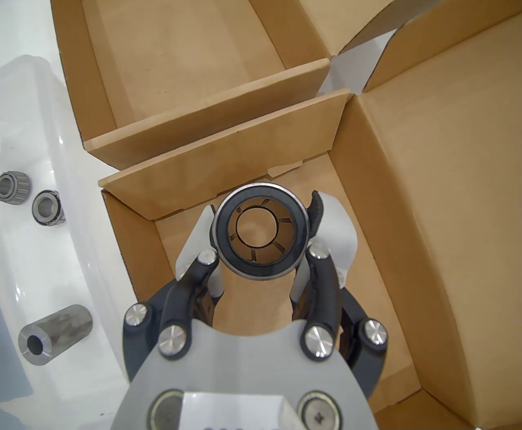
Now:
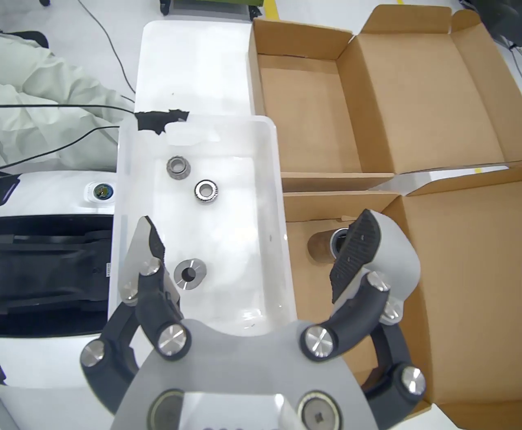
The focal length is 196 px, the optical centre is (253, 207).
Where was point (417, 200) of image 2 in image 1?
[383, 91]
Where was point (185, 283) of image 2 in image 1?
[35, 357]
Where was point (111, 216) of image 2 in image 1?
hidden
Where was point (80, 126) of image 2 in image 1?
out of view
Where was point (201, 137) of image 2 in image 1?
out of view
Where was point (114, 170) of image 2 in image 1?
hidden
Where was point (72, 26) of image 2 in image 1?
out of view
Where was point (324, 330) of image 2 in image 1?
on the gripper
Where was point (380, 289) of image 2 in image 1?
on the gripper
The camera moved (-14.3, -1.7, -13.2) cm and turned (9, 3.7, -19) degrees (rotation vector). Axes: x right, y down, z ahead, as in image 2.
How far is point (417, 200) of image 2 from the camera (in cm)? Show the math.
In image 1: (383, 91)
Lens distortion: too large to triangulate
Estimated depth ≈ 28.6 cm
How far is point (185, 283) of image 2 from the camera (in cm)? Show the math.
In image 1: (35, 357)
Lens distortion: too large to triangulate
Estimated depth ≈ 24.8 cm
